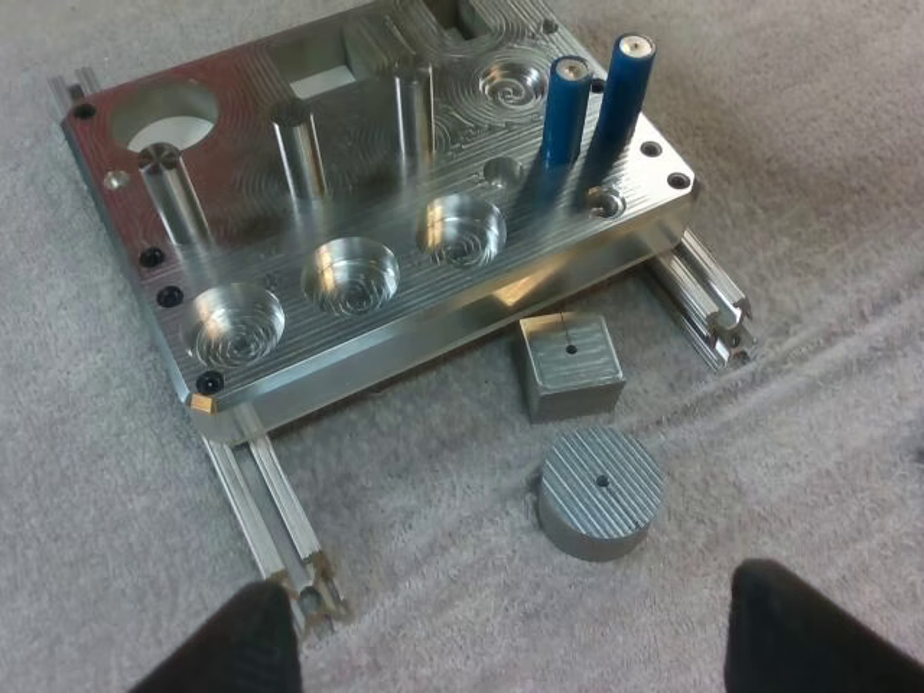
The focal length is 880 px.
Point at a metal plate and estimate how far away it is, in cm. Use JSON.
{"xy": [296, 331], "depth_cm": 35.6}
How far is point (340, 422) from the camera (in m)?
0.40
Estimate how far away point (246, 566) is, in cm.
36.3
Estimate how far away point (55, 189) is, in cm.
45.9
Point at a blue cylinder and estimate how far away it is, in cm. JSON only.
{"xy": [569, 80], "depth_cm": 36.5}
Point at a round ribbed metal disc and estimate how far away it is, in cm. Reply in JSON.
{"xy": [601, 491], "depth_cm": 35.5}
